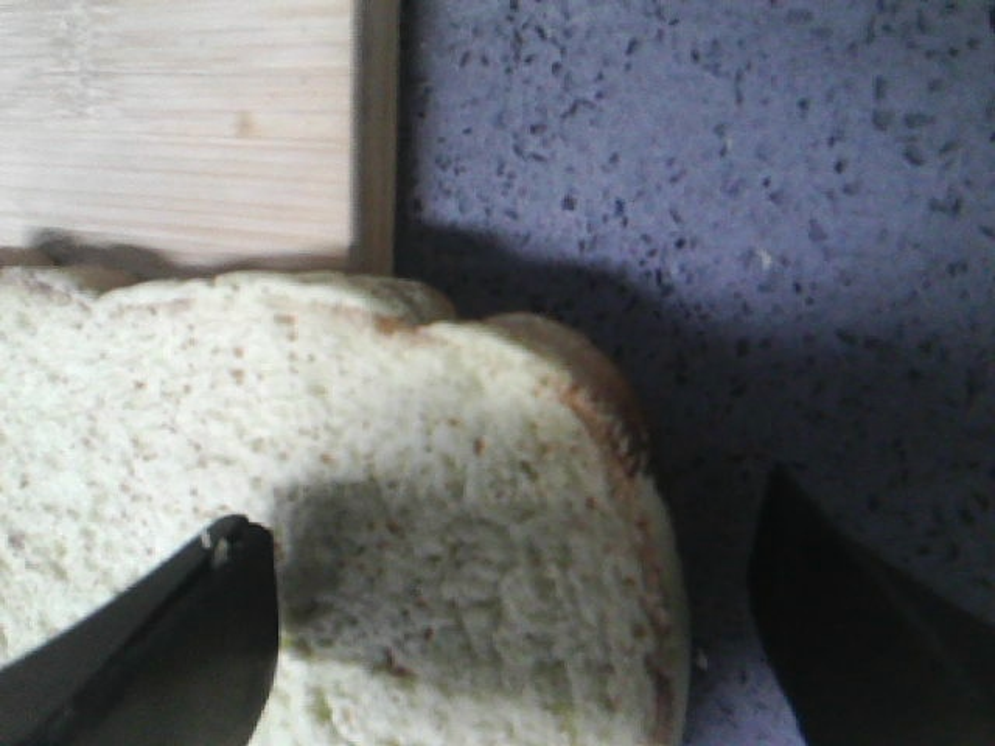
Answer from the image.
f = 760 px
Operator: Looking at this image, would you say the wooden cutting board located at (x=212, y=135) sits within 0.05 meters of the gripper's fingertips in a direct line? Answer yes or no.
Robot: no
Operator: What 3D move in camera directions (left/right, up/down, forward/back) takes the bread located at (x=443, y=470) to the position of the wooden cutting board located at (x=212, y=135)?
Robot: 0.045 meters left, 0.059 meters up and 0.025 meters forward
